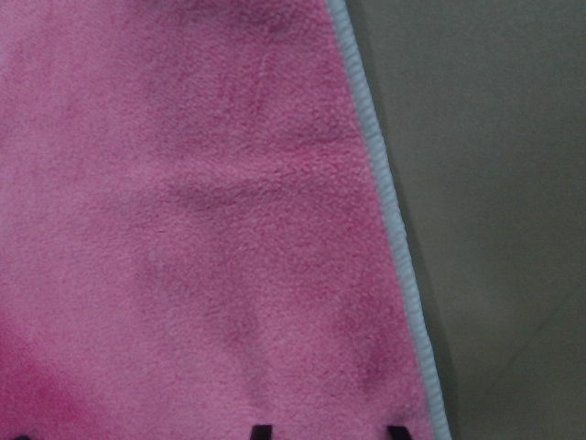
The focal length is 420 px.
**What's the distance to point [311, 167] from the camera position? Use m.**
0.149 meters

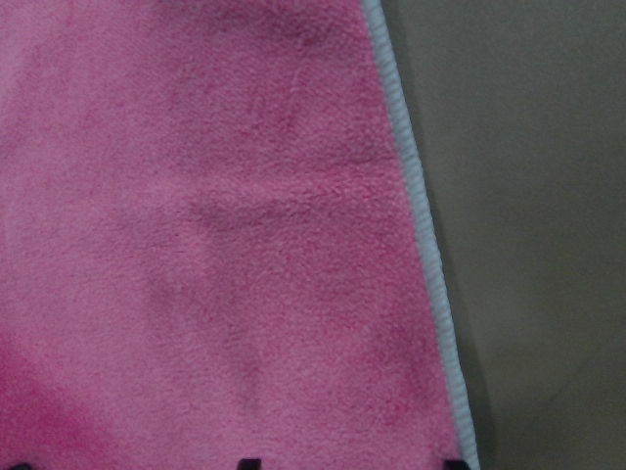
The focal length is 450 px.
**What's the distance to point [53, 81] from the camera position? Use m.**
0.188 meters

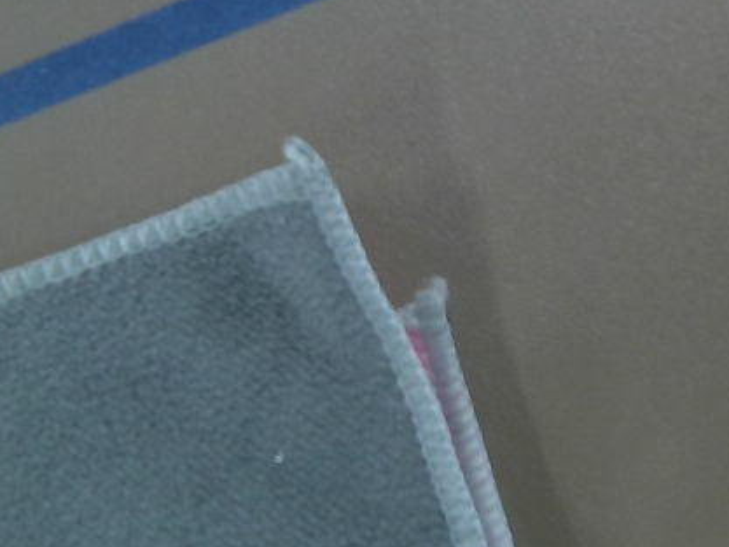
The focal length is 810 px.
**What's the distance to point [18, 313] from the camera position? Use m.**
0.163 meters

